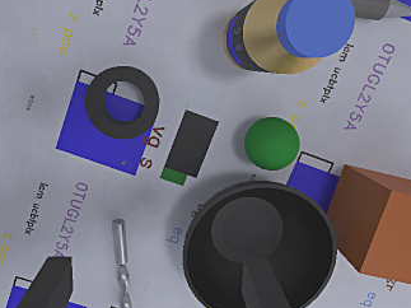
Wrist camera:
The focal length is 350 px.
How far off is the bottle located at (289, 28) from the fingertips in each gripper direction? right: 2.2 in, up: 3.6 in and forward: 1.5 in
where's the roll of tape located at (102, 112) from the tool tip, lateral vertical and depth left: 1.7 in, up: 1.7 in and forward: 5.2 in
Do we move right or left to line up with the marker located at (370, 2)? right
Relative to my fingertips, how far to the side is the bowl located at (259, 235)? right: 3.1 in
